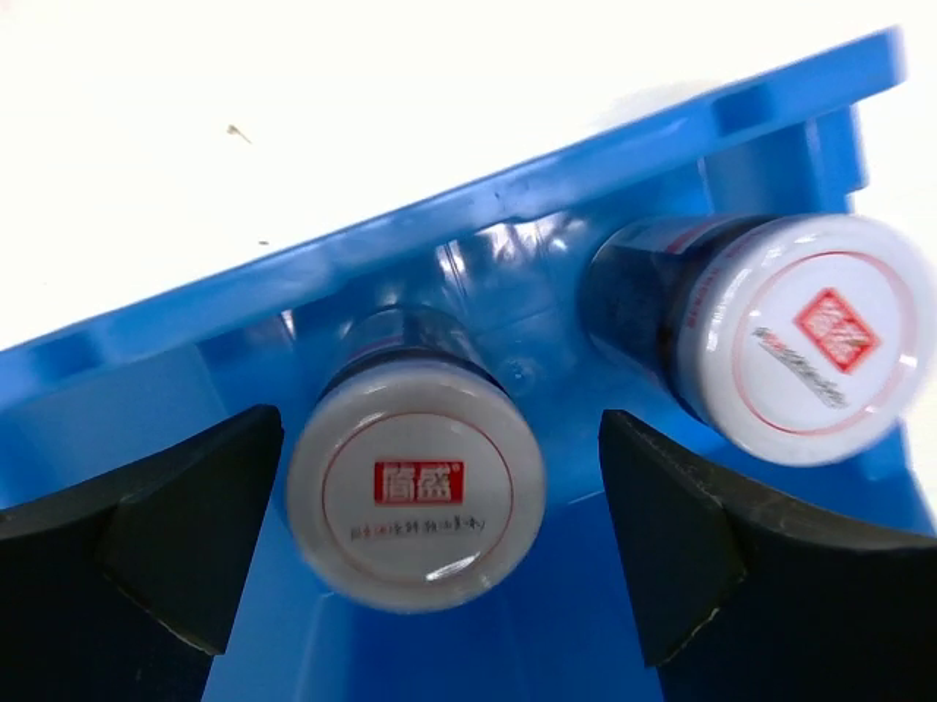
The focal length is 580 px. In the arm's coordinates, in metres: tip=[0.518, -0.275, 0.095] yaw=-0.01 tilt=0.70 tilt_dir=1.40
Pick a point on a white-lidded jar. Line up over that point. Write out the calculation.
White-lidded jar: pixel (417, 483)
Going straight down, the gripper lands at: (436, 421)
Gap right in the picture ≈ -0.006 m
Gap up in the picture ≈ -0.008 m
Picture right, in the arm's axes = (cos(yaw), sin(yaw)) = (cos(-0.01), sin(-0.01)) = (1.000, -0.010)
Picture up, in the arm's axes = (-sin(yaw), cos(yaw)) = (0.010, 1.000)
Move = gap right * picture right + gap up * picture up = -0.006 * (1.000, -0.010) + (-0.008) * (0.010, 1.000) = (-0.006, -0.008) m
Goal = tip + move = (0.518, -0.275) + (-0.006, -0.008) = (0.512, -0.283) m
Distance to move = sqrt((-0.006)^2 + (-0.008)^2) = 0.010 m
Lined up before the move (within 0.02 m)? 0.010 < 0.02, so yes
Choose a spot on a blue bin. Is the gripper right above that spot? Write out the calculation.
Blue bin: pixel (239, 318)
Going straight down, the gripper lands at: (436, 421)
Gap right in the picture ≈ -0.040 m
Gap up in the picture ≈ 0.032 m
Picture right, in the arm's axes = (cos(yaw), sin(yaw)) = (cos(-0.01), sin(-0.01)) = (1.000, -0.010)
Picture up, in the arm's axes = (-sin(yaw), cos(yaw)) = (0.010, 1.000)
Move = gap right * picture right + gap up * picture up = -0.040 * (1.000, -0.010) + 0.032 * (0.010, 1.000) = (-0.040, 0.032) m
Goal = tip + move = (0.518, -0.275) + (-0.040, 0.032) = (0.478, -0.243) m
Distance to move = sqrt((-0.040)^2 + 0.032^2) = 0.051 m
Lined up (within 0.02 m)? 0.051 >= 0.02, so no
